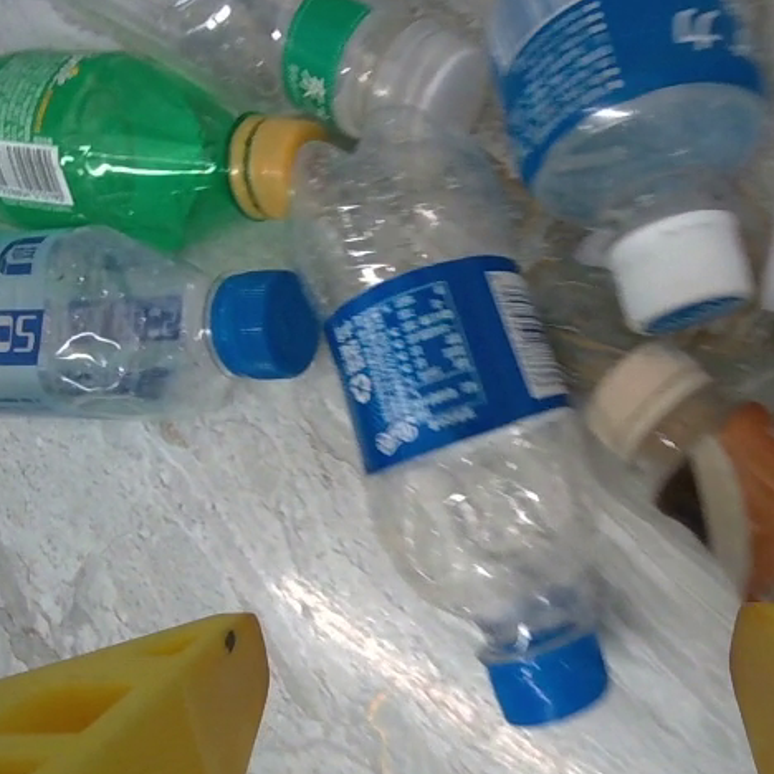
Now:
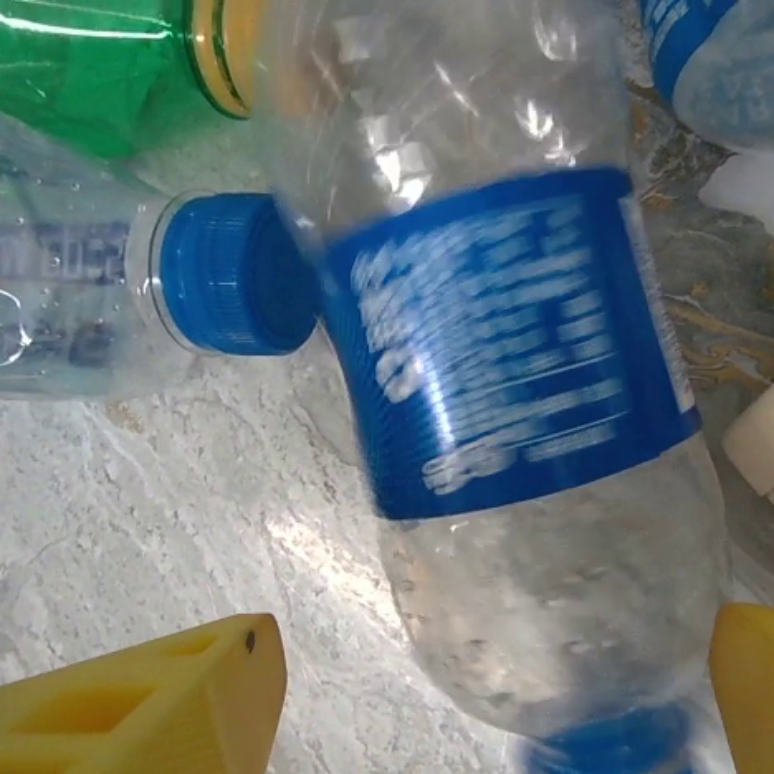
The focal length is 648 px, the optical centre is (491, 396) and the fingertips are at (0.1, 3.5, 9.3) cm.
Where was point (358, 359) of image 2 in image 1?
[342, 379]
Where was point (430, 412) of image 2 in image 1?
[377, 405]
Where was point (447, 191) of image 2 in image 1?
[382, 277]
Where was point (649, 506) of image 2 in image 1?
[510, 457]
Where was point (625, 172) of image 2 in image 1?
[497, 255]
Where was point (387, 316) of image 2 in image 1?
[355, 353]
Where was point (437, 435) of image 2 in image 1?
[381, 418]
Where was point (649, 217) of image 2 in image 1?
[540, 275]
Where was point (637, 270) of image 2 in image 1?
[499, 314]
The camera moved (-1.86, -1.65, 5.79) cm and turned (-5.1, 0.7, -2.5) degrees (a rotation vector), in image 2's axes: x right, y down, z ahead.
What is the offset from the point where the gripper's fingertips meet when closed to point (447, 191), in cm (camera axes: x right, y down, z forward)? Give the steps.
Same point in image 1: (382, 277)
Lens distortion: small
With the camera's turn undone = (382, 277) rotated by (5.1, -0.7, 2.5) degrees = (378, 211)
Shift in x = 378 - 447 = -69 px
Pixels from centre = 378 - 491 = -113 px
Depth = (focal length * move right - pixels from centre * move ahead) / shift = (648 * (-1.86) - (-113) * 5.79) / (-69) = (-1205.28 - (-654.27)) / (-69) = -551.01 / (-69) = 8.0 cm
Right of the camera = (x - centre x) * depth / focal length = (447 - 491) * 8.0 / 648 = -0.5 cm
Down from the camera = (y - centre y) * depth / focal length = (191 - 396) * 8.0 / 648 = -2.5 cm
Offset = (right, down, depth) - fingertips = (-0.5, -2.5, 8.0) - (0.1, 3.5, 9.3) = (-0.6, -6.0, -1.3) cm
Between the fingers? no
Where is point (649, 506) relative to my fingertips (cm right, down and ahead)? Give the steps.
Same point in image 1: (510, 457)
Lens distortion: small
With the camera's turn undone = (510, 457) rotated by (5.1, -0.7, 2.5) degrees = (501, 400)
Shift in x = 501 - 649 = -148 px
Pixels from centre = 501 - 491 = 10 px
Depth = (focal length * move right - pixels from centre * move ahead) / shift = (648 * (-1.86) - 10 * 5.79) / (-148) = (-1205.28 - 57.9) / (-148) = -1263.18 / (-148) = 8.5 cm
Right of the camera = (x - centre x) * depth / focal length = (649 - 491) * 8.5 / 648 = 2.1 cm
Down from the camera = (y - centre y) * depth / focal length = (506 - 396) * 8.5 / 648 = 1.4 cm
Offset = (right, down, depth) - fingertips = (2.1, 1.4, 8.5) - (0.1, 3.5, 9.3) = (2.0, -2.1, -0.8) cm
Between the fingers? no
